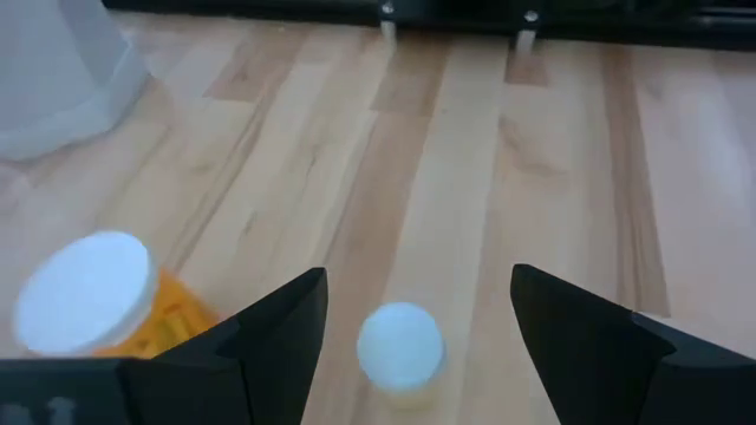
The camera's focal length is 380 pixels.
gap fingertips the narrow white-capped bottle at (401,345) (inches): 0.9
the wider amber bottle at (89,298) from fingertips, gripper axes (inches): left 4.4, down 0.6, forward 0.7
